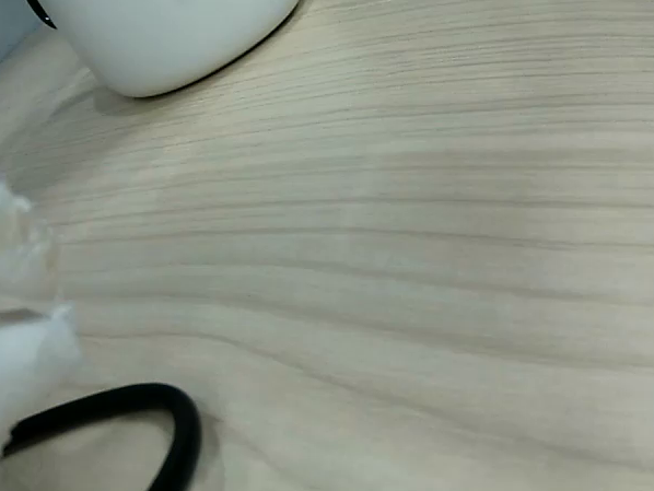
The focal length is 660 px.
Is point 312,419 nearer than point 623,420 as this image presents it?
No

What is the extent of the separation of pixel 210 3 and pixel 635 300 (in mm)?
136

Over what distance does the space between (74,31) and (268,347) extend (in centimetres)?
12.7

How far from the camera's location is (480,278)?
90 millimetres

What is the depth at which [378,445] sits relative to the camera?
79mm

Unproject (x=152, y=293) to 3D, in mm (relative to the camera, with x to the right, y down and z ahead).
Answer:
(-34, 9, 123)

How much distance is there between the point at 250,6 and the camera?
0.172 m

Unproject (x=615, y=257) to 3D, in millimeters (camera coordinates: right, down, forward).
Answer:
(39, 2, 82)

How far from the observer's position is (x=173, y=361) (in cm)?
10.7

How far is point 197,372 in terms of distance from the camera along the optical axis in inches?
4.03

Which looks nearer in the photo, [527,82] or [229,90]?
[527,82]

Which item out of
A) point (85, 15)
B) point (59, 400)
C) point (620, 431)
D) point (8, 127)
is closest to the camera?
point (620, 431)

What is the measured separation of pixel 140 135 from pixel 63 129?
0.212 feet

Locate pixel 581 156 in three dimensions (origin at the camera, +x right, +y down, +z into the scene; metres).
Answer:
(0.041, -0.015, 0.098)

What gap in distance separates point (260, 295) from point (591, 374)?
2.23 inches

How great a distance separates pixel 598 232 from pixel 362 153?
0.170ft

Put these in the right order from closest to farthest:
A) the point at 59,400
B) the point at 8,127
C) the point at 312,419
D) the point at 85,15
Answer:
the point at 312,419, the point at 59,400, the point at 85,15, the point at 8,127

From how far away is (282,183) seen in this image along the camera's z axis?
12.8 cm

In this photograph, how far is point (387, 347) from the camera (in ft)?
0.293

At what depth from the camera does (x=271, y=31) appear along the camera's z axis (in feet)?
0.616

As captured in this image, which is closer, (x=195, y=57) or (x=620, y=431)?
(x=620, y=431)

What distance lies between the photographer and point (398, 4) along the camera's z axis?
0.548 feet

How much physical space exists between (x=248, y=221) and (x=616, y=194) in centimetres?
6.8
